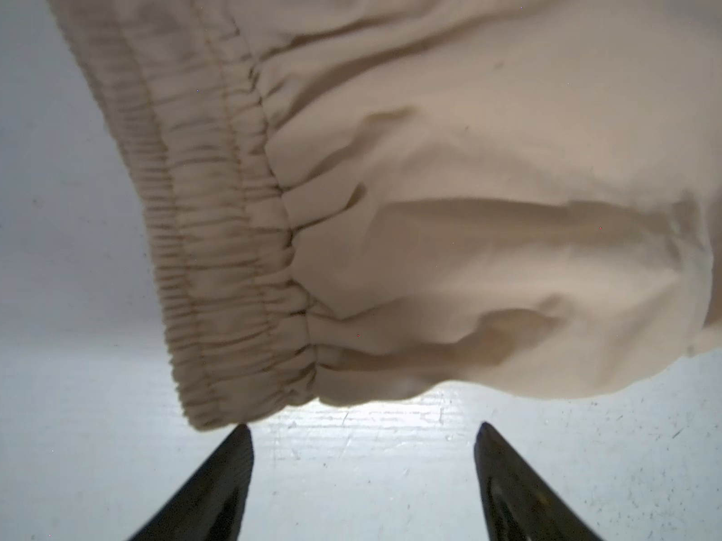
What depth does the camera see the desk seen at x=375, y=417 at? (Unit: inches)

6.3 in

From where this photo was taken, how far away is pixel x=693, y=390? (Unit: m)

0.213 m

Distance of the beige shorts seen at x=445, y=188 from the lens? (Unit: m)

0.136 m

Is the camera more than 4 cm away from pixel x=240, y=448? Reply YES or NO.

YES

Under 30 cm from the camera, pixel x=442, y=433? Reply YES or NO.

YES

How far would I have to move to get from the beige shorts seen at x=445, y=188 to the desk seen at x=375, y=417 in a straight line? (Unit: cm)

11.3 cm

